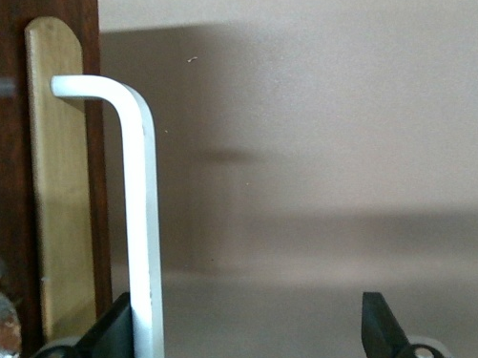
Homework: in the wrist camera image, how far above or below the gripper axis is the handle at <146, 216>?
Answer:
A correction of 46 mm up.
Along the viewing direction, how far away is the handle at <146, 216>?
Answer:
Roughly 128 mm.
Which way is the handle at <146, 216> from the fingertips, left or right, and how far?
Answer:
Around 35 mm left.
